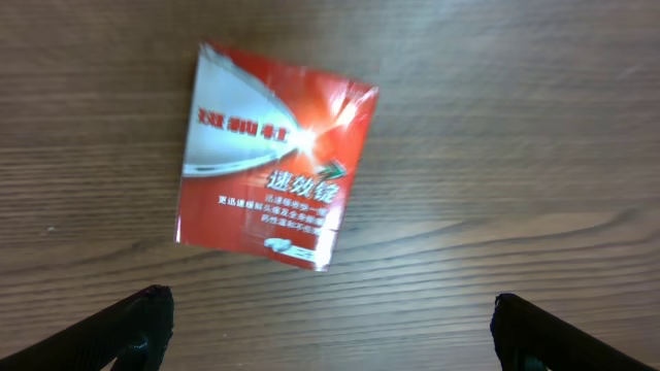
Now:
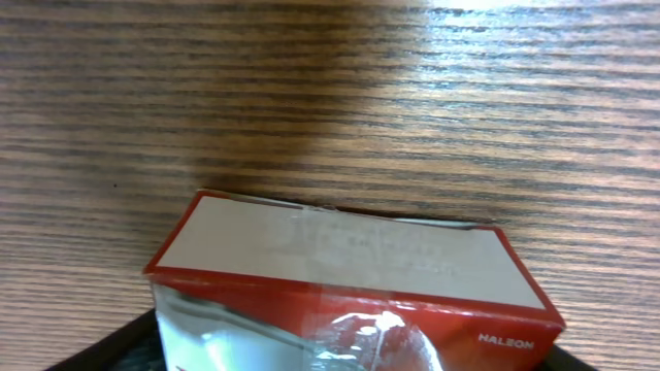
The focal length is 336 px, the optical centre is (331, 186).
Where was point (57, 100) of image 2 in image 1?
[171, 35]
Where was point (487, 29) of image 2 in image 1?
out of view
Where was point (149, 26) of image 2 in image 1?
out of view
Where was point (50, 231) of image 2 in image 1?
[150, 119]
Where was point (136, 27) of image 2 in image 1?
out of view
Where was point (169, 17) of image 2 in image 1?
out of view
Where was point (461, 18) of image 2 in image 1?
out of view
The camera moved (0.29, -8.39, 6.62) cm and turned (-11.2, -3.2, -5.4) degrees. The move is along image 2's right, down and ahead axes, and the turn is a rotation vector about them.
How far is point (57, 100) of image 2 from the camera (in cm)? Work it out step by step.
Same point in image 1: (171, 35)
Lens distortion: small
With the camera's turn undone = (171, 35) rotated by (11.2, 3.2, 5.4) degrees = (195, -63)
Disparity in y = -63 − 100 = -163 px
Pixels from centre = -63 − 186 = -249 px
Depth = (focal length × move down − pixels from centre × move ahead) ÷ disparity = (336 × (-8.39) − (-249) × 6.62) ÷ (-163) = (-2819.04 − (-1648.38)) ÷ (-163) = -1170.66 ÷ (-163) = 7.2 cm
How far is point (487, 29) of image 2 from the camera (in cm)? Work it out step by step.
Same point in image 1: out of view, so can't triangulate
Estimated depth ≈ 5.9 cm
